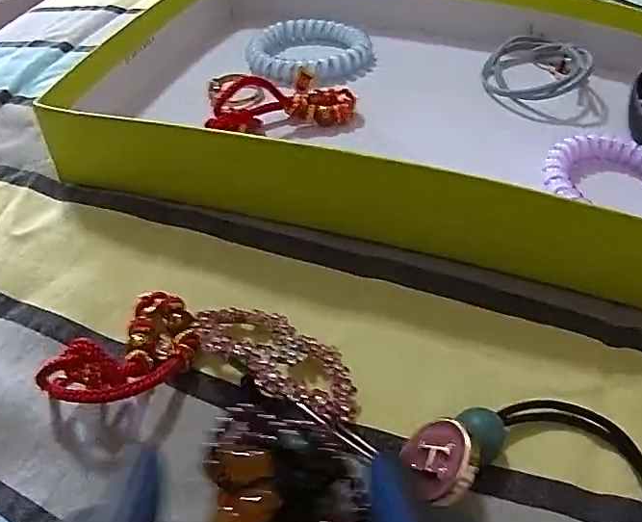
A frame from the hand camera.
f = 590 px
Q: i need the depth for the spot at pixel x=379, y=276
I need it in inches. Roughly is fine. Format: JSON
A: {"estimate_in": 7}
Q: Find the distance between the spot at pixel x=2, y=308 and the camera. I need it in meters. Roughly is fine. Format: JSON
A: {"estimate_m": 0.17}
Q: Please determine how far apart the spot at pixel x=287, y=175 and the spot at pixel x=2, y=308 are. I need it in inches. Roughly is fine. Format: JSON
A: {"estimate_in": 4}
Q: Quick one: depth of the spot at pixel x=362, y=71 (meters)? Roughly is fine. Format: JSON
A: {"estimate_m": 0.24}
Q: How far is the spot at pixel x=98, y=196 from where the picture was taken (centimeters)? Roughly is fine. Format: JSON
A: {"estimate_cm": 20}
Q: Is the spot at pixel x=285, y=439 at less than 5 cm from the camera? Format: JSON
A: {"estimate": false}
